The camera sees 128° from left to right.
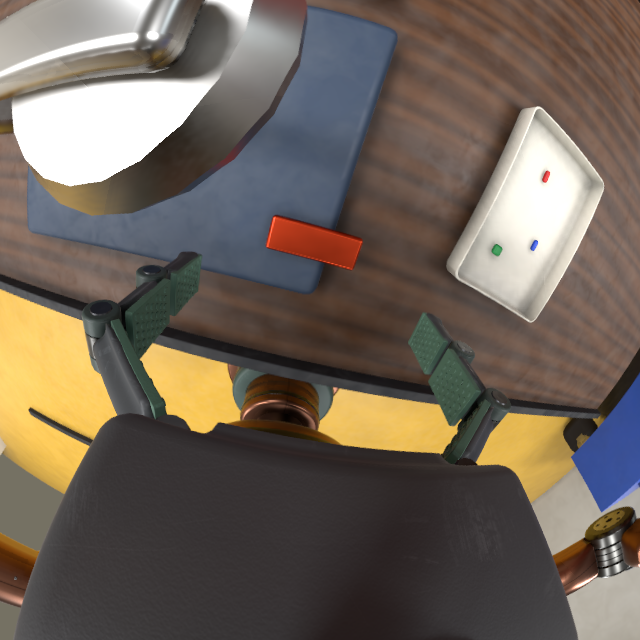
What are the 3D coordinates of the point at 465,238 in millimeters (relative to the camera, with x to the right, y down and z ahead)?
(179, -100, 312)

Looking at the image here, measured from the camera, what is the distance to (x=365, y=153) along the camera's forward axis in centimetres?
28.1

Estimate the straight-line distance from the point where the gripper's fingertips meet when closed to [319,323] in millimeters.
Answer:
219

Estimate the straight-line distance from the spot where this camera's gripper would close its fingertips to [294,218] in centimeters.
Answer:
15.7

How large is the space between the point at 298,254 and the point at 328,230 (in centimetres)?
4.1

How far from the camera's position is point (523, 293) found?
364 mm

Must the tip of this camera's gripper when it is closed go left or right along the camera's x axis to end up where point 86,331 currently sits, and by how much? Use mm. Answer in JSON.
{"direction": "left", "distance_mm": 79}

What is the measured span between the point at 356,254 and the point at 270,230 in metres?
0.095

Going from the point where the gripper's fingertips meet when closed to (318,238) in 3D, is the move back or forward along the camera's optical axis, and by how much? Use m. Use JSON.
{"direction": "forward", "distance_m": 0.121}

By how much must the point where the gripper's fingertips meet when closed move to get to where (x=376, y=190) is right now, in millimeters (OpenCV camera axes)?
(69, -137, 132)

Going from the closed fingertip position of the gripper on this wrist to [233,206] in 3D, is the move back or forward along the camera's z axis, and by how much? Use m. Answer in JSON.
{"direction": "forward", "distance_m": 0.112}

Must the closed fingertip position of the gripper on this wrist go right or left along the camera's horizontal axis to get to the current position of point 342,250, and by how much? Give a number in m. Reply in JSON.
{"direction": "right", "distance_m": 0.028}

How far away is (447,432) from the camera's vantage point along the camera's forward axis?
5.921 feet

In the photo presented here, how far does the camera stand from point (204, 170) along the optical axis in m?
0.056

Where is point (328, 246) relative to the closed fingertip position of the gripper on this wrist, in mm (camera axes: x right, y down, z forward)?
(13, -66, 126)

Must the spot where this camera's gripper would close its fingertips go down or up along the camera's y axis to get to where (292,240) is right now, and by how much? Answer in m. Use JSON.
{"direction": "up", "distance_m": 0.072}

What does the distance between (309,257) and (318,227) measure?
0.034m

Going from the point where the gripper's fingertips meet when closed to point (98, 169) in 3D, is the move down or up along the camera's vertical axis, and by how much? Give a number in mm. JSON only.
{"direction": "up", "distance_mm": 23}

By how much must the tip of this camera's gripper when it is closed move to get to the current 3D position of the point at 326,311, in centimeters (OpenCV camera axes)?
(1.3, 0.0, 20.9)

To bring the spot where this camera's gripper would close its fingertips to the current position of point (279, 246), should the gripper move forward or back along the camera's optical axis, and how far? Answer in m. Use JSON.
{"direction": "forward", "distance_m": 0.125}
